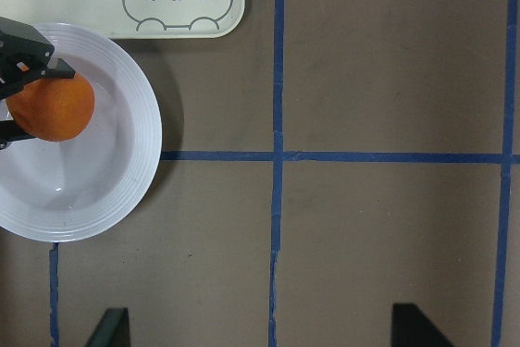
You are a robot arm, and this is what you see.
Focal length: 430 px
Annotating this image, I draw a line starting at the orange at (x=52, y=109) and ending at the gripper. Does it head right or left?
Answer:
right
If the white round plate at (x=50, y=192) must leave the photo by the nearest side, which way does it travel, right or left?
Answer:
left
